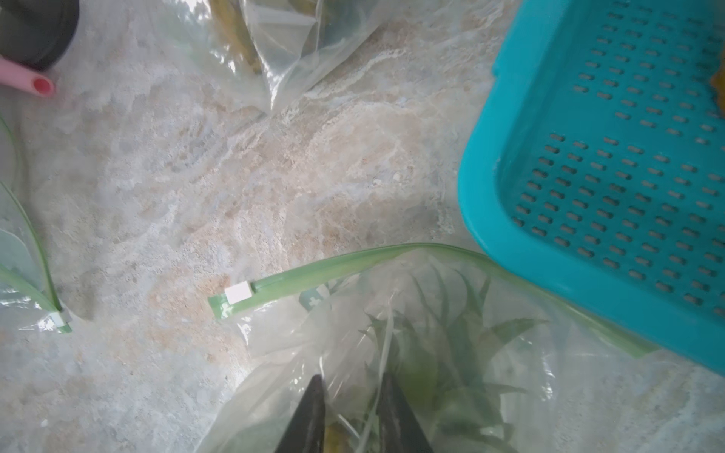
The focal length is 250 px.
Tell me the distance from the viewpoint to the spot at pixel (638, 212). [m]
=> The distance between the lens and the spot at pixel (638, 212) is 0.173 metres.
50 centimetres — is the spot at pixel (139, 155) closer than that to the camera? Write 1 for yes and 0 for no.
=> 1
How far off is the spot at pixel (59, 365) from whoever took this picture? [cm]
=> The estimated depth of the spot at pixel (59, 365) from the camera is 26.1 centimetres.
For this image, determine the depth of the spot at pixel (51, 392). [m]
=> Along the camera's viewing axis, the spot at pixel (51, 392) is 0.259 metres out.
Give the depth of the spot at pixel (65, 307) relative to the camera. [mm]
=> The camera is separated from the spot at pixel (65, 307) by 267 millimetres.
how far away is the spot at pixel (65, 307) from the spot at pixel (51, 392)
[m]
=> From the spot at pixel (51, 392) to the spot at pixel (65, 307) it is 0.080 metres.
